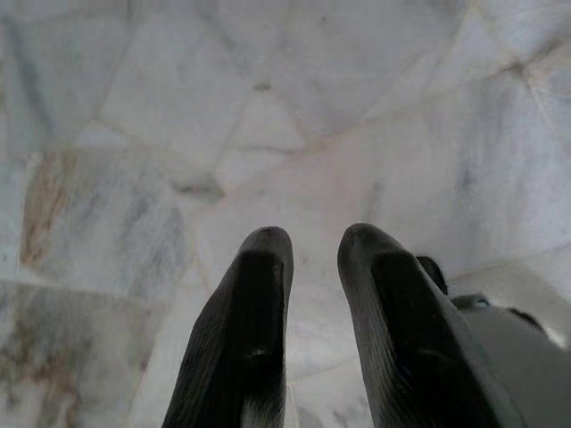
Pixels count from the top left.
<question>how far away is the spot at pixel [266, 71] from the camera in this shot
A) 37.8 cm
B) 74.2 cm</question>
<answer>B)</answer>
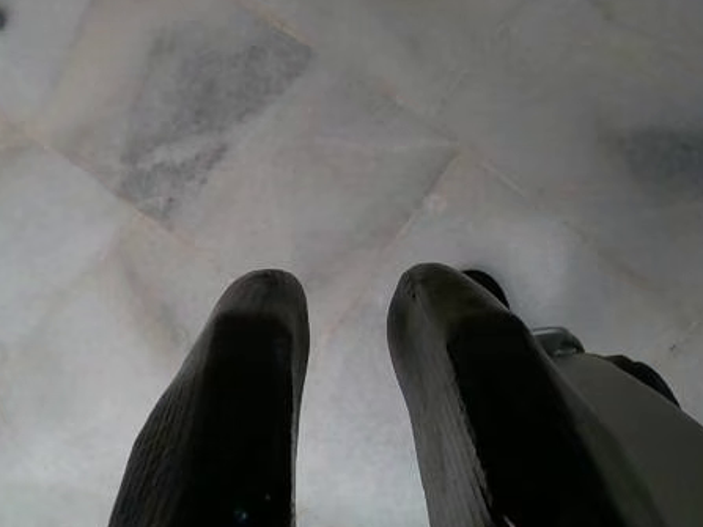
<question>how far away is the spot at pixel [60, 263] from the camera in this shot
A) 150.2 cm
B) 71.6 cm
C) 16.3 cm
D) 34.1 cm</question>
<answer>B)</answer>
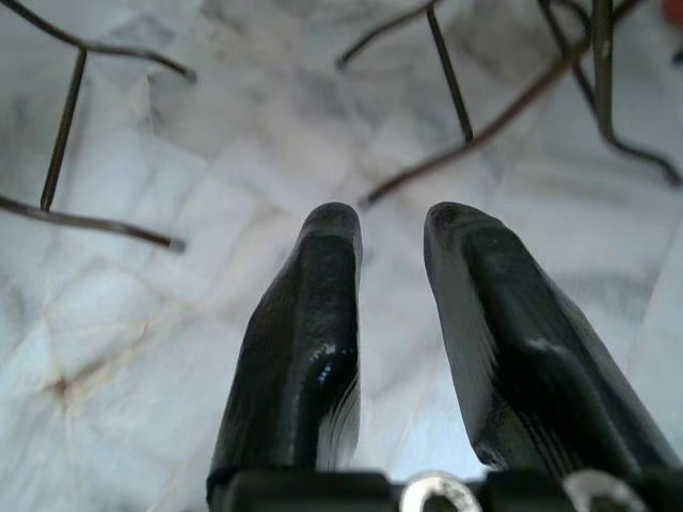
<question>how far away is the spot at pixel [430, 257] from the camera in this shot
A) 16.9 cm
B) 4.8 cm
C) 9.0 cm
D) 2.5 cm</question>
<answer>C)</answer>
